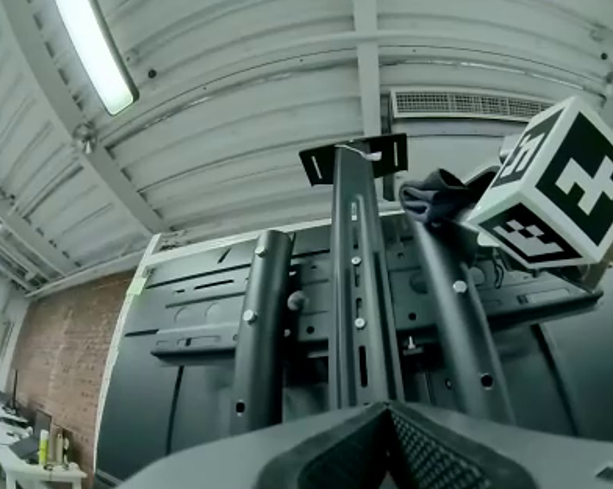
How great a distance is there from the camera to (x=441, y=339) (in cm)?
17.8

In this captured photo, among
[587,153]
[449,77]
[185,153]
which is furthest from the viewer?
[185,153]

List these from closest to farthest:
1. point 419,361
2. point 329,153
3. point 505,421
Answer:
point 505,421 < point 419,361 < point 329,153

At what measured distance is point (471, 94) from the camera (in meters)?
1.028

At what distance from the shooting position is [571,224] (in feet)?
0.224

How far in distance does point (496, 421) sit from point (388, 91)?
5.354ft

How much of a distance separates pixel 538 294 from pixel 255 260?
350 mm

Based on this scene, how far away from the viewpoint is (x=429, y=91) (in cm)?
108.4

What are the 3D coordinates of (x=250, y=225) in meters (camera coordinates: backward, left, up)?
(-2.009, 0.450, 0.154)

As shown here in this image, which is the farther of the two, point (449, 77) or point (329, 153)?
point (449, 77)

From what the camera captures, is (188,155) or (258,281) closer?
(258,281)

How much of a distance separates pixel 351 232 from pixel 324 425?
0.285m

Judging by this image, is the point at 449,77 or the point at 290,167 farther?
the point at 290,167

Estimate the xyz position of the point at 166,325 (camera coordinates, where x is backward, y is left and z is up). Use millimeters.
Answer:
(-360, 228, -118)

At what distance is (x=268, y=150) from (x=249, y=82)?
1.561 ft

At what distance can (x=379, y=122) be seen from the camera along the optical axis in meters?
1.309

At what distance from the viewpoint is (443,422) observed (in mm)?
62

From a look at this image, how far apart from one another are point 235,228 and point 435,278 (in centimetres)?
195.5

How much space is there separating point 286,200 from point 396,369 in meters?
1.893

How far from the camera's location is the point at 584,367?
14.6cm

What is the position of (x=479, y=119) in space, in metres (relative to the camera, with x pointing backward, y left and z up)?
(-1.076, -0.922, 0.779)

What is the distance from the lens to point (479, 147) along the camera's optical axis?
46.10 inches

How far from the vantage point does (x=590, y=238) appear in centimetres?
6.3
